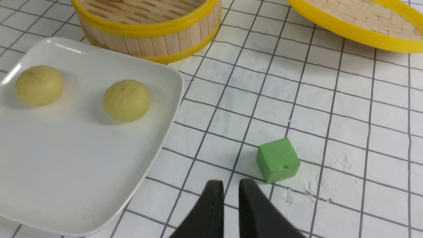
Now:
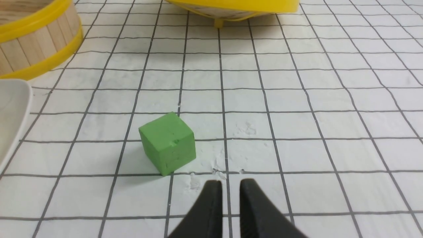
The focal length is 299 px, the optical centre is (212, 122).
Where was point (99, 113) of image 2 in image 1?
[226, 110]
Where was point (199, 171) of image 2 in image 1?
[295, 189]
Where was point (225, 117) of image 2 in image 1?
[327, 144]
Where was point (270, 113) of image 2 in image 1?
[369, 151]
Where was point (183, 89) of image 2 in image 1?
[296, 103]
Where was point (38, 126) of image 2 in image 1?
[182, 109]
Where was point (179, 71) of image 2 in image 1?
[297, 82]
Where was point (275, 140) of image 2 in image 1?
[366, 180]
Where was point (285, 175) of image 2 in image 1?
[364, 215]
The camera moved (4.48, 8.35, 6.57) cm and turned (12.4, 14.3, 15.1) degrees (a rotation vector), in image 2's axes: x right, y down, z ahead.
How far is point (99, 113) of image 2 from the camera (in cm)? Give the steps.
Match in image 1: (226, 110)
Lens distortion: small
Without the rotation = (226, 110) rotated by (-12.4, -14.3, -15.1) degrees = (156, 182)
Shift in y = 182 - 113 = 69 px
Pixels from centre = 182 - 122 = 60 px
Depth = (focal length * move down - pixels from centre * move ahead) / shift = (299 * 8.35 - 60 * 6.57) / 69 = (2496.65 - 394.2) / 69 = 2102.45 / 69 = 30.5 cm
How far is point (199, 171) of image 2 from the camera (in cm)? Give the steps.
Match in image 1: (295, 189)
Lens distortion: small
Without the rotation = (295, 189) rotated by (-12.4, -14.3, -15.1) degrees = (245, 241)
Shift in y = 241 - 171 = 70 px
Pixels from centre = 241 - 122 = 119 px
Depth = (focal length * move down - pixels from centre * move ahead) / shift = (299 * 8.35 - 119 * 6.57) / 70 = (2496.65 - 781.83) / 70 = 1714.82 / 70 = 24.5 cm
